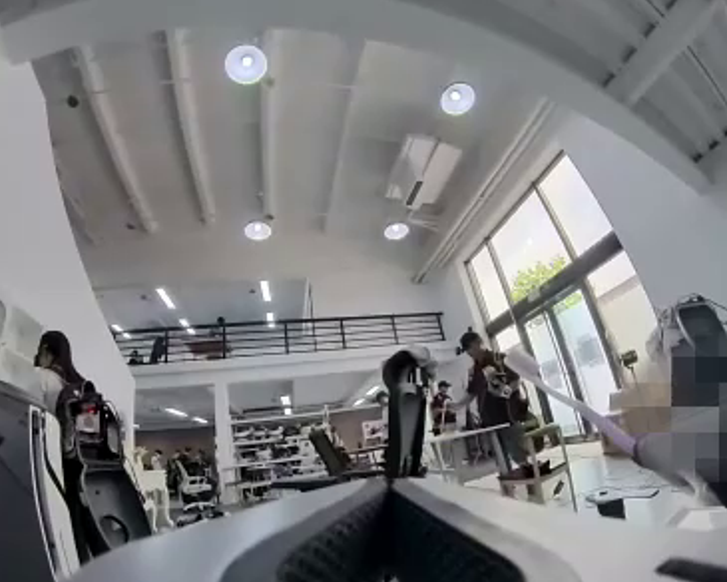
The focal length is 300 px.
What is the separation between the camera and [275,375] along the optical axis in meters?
5.880

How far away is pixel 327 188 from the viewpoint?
6.611 m

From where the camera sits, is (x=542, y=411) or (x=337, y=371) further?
(x=337, y=371)

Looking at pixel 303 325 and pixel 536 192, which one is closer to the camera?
pixel 536 192

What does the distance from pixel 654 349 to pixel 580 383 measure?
290.5 centimetres

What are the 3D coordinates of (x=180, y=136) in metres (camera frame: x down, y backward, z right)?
(-2.840, -4.805, -3.281)

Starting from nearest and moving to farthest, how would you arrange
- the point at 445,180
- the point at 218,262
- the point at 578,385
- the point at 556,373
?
the point at 578,385
the point at 556,373
the point at 445,180
the point at 218,262

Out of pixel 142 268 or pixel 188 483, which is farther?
pixel 142 268

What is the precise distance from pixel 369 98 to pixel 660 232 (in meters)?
4.840

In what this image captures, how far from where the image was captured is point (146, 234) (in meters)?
6.234

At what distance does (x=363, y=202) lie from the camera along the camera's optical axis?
7010mm

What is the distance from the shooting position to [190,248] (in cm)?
647.7

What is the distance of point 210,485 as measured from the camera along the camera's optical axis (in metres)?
4.591

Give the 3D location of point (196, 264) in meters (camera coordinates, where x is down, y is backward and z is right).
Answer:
(-0.678, -6.429, -3.775)

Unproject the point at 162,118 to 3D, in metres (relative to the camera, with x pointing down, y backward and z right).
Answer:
(-3.030, -4.411, -3.435)

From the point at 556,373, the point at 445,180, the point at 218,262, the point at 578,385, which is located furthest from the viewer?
the point at 218,262

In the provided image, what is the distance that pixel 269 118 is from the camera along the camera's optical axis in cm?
483.1

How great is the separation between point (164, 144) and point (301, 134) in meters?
2.528

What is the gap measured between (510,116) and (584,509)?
590.1 cm

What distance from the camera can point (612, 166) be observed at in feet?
10.650

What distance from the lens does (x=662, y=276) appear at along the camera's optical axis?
2.615 metres

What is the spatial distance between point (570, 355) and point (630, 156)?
126.57 inches

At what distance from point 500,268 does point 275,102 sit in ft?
17.567
